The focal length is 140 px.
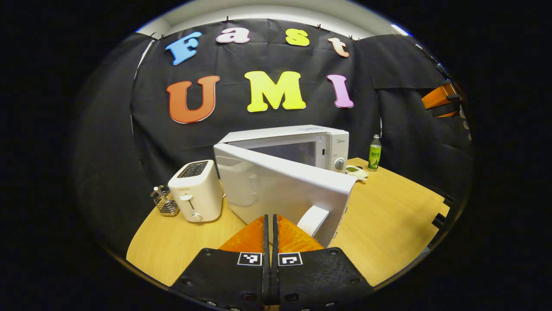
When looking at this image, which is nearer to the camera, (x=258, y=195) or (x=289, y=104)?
(x=258, y=195)

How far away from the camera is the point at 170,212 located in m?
0.32

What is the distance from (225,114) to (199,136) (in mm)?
178

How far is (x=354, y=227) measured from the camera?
0.27 meters

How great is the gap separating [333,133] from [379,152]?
0.35 metres

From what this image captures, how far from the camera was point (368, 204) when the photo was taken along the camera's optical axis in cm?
34.9

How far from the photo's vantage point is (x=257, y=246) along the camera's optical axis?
0.267ft

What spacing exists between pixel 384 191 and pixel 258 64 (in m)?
0.93

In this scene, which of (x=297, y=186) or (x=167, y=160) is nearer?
(x=297, y=186)

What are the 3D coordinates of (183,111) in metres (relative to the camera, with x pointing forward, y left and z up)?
(0.552, 0.462, 0.271)

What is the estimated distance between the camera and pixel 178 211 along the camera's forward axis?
352 mm

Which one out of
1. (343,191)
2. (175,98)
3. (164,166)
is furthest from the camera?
(164,166)

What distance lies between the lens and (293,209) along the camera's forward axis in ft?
0.51

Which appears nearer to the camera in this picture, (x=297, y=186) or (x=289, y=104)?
(x=297, y=186)

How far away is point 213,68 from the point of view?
21.42 inches

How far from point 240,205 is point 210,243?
14.8cm

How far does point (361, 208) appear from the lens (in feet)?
1.10

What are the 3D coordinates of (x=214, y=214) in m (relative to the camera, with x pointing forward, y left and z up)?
(0.334, 0.169, -0.179)

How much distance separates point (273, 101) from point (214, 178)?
1.770 ft

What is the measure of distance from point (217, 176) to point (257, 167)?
322mm

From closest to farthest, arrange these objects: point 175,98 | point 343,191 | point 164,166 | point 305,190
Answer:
point 343,191 → point 305,190 → point 175,98 → point 164,166

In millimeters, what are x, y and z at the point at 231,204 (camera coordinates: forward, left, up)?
(339, 116, -141)

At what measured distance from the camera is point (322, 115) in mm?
757
